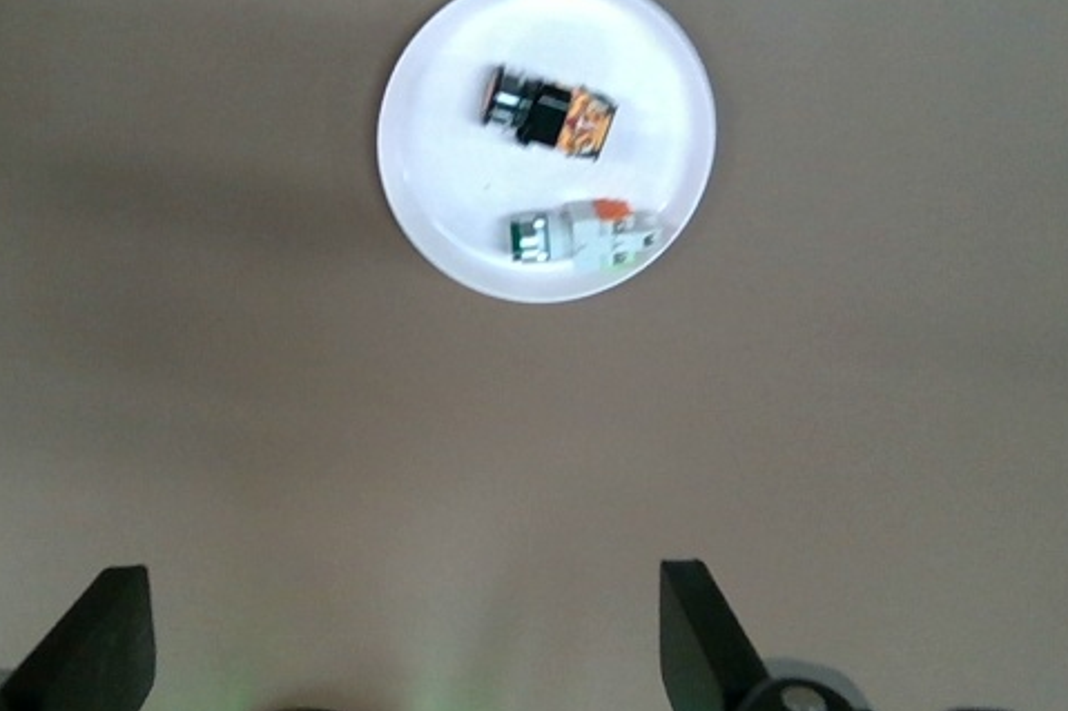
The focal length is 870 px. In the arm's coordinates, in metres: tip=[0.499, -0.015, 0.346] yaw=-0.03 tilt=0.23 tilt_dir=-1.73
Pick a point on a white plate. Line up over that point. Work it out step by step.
White plate: at (578, 27)
Where the gripper would land: (454, 163)
Offset right in the picture ≈ 0.068 m
Offset up in the picture ≈ 0.074 m
Picture right, in the arm's axes = (cos(yaw), sin(yaw)) = (cos(-0.03), sin(-0.03)) = (1.000, -0.030)
Picture up, in the arm's axes = (-sin(yaw), cos(yaw)) = (0.030, 1.000)
Move = offset right × picture right + offset up × picture up = 0.068 × (1.000, -0.030) + 0.074 × (0.030, 1.000) = (0.070, 0.072) m
New position = tip + move = (0.499, -0.015) + (0.070, 0.072) = (0.569, 0.057) m
Length of the move = √(0.070² + 0.072²) = 0.100 m
Lined up before the move (within 0.02 m)? 0.100 ≥ 0.02, so no
